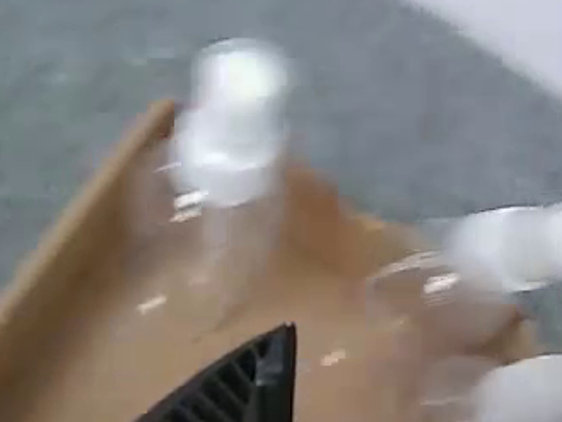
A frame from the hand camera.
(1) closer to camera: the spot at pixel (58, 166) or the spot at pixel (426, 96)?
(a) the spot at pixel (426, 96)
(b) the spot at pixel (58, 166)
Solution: (b)
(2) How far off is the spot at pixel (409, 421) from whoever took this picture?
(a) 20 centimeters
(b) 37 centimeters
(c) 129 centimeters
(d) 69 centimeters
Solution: (b)
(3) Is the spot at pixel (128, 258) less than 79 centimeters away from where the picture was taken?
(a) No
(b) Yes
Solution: (b)
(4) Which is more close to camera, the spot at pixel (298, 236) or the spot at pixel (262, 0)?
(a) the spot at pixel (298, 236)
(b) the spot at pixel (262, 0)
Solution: (a)
